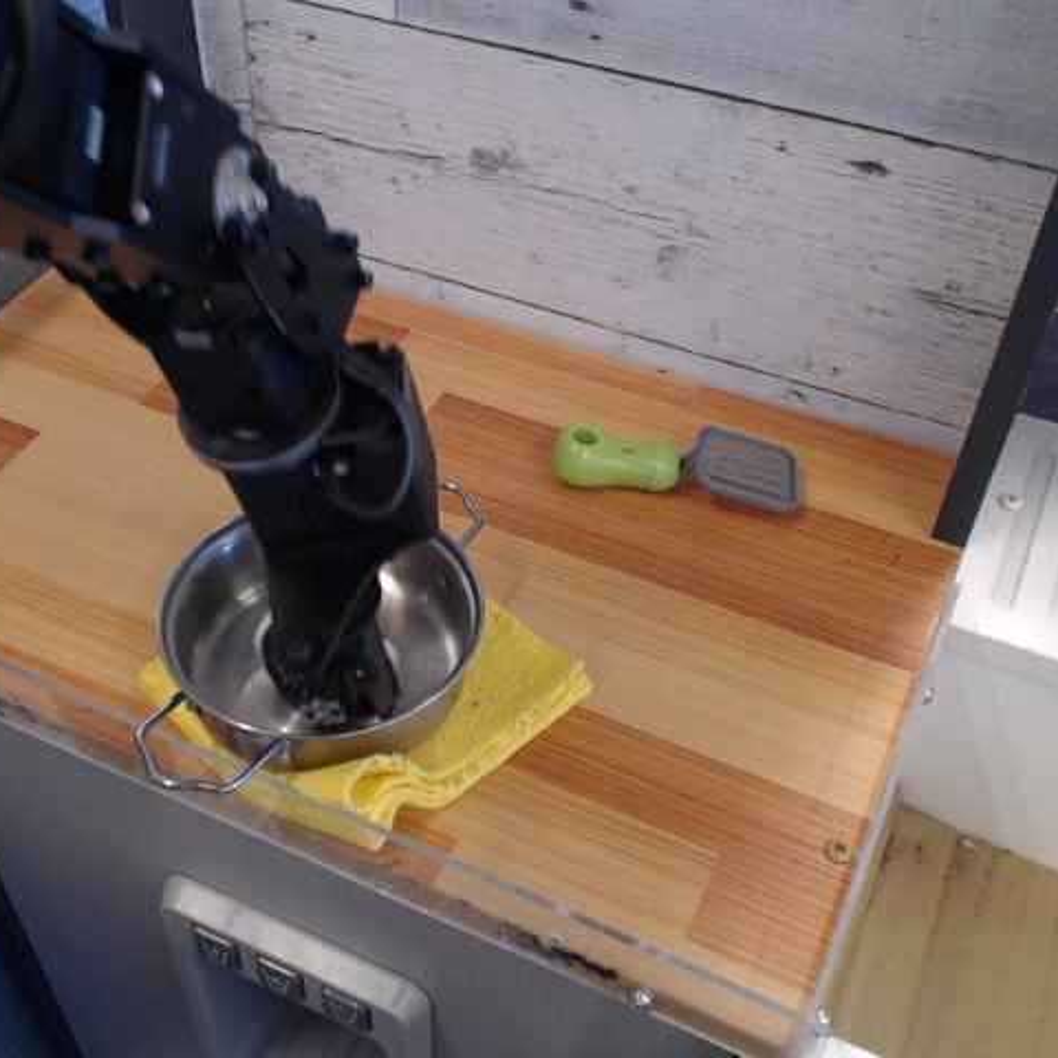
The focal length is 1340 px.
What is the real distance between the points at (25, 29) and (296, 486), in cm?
15.5
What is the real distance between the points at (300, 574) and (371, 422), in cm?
5.3
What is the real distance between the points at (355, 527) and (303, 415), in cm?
4.0
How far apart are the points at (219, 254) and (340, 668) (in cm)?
12.6
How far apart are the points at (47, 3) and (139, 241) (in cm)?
4.9
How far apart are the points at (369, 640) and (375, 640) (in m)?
0.005
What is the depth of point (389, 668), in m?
0.368
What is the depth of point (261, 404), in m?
0.304
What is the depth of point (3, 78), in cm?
18.5
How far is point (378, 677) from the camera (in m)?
0.354
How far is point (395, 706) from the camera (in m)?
0.376
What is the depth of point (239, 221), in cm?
25.7
